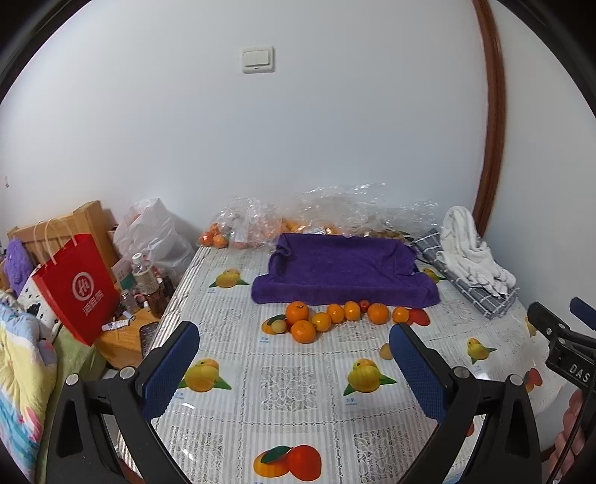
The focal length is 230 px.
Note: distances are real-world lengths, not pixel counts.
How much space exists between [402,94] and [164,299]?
0.930m

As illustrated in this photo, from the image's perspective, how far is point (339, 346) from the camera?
1.165 feet

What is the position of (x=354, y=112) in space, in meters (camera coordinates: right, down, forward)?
(0.168, -0.407, 0.531)

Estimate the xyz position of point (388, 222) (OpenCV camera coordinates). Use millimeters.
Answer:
(254, -99, 579)

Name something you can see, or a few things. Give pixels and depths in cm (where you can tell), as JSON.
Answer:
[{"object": "paper bag", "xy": [80, 287]}, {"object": "patterned worktop", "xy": [283, 387], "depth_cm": 28.9}, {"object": "purple towel", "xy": [343, 272], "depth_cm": 51.5}]

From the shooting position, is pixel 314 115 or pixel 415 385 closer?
pixel 415 385

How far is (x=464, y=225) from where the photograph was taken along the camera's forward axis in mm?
483

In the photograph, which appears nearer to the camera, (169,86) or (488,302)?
(488,302)

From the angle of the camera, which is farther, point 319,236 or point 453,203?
point 453,203

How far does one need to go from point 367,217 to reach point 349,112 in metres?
0.306

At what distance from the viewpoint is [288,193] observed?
0.663m

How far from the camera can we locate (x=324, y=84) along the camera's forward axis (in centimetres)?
48.9

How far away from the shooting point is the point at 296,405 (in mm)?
267

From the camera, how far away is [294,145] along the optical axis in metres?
0.589

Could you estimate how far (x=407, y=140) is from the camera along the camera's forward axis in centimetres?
56.2

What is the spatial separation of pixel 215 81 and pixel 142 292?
63.4 centimetres

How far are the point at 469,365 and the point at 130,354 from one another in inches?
32.77

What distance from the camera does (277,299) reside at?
1.432 feet
